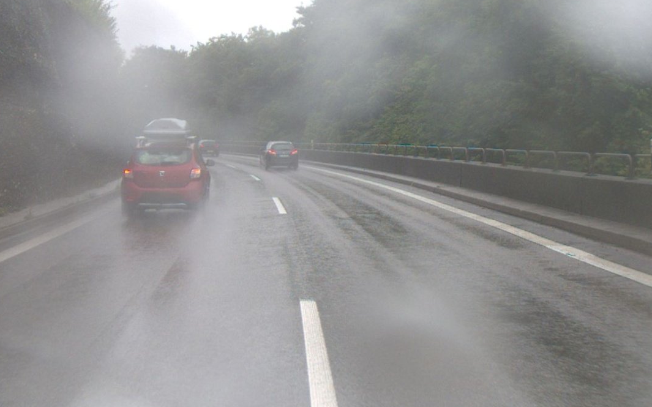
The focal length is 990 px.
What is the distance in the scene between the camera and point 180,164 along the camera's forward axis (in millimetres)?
18704

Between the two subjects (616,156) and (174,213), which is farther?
(616,156)

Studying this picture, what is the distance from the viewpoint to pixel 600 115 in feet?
123

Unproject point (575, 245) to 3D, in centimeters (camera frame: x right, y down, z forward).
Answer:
(364, 57, 1472)

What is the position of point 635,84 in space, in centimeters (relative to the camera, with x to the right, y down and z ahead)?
(992, -365, 3204)

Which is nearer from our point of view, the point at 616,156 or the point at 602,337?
the point at 602,337

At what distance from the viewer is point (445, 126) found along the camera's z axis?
49969 millimetres

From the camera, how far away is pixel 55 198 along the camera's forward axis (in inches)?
922

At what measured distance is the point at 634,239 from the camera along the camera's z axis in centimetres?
1456

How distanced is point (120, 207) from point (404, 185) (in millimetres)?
16054

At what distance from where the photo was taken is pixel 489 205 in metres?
23.2

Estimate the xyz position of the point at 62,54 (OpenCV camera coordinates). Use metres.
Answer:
(-8.26, -4.44, 30.40)

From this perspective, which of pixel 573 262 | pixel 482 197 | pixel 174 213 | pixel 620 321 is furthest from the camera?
pixel 482 197

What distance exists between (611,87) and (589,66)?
111 cm

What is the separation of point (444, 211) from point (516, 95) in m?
20.4

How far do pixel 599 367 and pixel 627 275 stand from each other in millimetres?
4904

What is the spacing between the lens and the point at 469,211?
71.1ft

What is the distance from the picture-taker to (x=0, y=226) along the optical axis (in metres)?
16.6

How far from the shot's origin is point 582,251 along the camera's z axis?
1402cm

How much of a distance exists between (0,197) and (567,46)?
24441mm

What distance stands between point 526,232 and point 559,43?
74.8 feet

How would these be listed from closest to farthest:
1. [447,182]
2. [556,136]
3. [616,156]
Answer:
[447,182] < [616,156] < [556,136]

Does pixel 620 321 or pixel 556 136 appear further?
pixel 556 136
